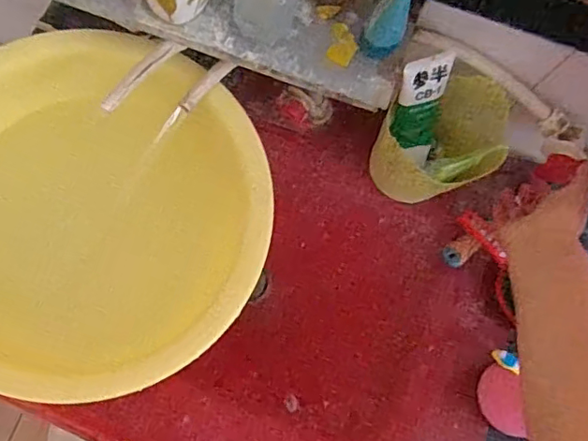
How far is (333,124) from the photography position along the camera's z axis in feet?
2.30

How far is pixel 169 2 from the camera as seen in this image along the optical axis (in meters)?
0.47

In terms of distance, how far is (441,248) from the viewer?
26.86 inches

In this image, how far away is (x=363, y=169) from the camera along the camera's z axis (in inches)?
27.95

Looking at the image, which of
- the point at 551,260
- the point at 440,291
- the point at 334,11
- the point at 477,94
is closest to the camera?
the point at 551,260

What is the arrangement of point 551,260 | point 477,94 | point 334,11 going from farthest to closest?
point 477,94 → point 334,11 → point 551,260

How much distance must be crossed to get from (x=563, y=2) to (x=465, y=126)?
0.14 meters

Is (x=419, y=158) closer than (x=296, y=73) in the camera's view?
No

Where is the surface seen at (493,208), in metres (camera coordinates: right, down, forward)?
(0.226, -0.015, 0.656)

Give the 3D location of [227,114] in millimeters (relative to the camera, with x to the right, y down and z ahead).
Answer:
(-71, -114, 566)

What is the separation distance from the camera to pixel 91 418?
1.823 feet

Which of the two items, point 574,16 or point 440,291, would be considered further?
point 440,291

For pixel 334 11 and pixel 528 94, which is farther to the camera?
pixel 528 94

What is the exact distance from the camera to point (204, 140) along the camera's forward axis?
1.865 feet

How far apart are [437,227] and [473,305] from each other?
100 millimetres

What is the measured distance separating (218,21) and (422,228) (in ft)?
1.17

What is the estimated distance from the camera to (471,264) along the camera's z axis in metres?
0.67

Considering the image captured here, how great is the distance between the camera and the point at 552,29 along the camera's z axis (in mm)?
572

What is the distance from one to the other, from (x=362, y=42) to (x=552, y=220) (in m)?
0.24

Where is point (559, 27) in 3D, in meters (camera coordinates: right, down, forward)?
(0.258, -0.191, 0.566)

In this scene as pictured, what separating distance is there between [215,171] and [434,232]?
28.8 centimetres

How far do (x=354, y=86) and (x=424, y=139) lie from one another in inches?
5.42

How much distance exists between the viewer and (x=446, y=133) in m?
0.64
